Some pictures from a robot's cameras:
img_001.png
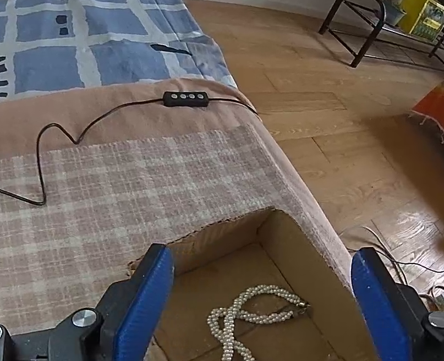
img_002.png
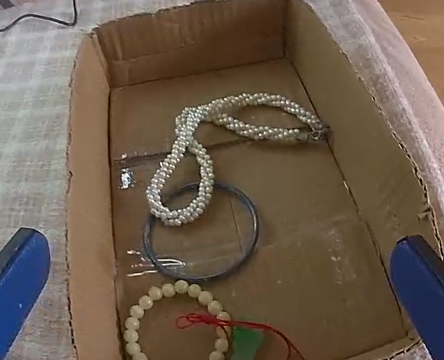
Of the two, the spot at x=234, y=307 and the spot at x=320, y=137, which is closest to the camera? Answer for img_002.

spot at x=234, y=307

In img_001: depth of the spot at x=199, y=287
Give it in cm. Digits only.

32.1

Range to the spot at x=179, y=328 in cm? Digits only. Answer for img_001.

28.9

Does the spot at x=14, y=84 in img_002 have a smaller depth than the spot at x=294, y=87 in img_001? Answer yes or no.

yes

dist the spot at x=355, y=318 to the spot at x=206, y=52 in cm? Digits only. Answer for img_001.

53.4

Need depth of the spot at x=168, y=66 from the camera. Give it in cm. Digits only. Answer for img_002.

32.6

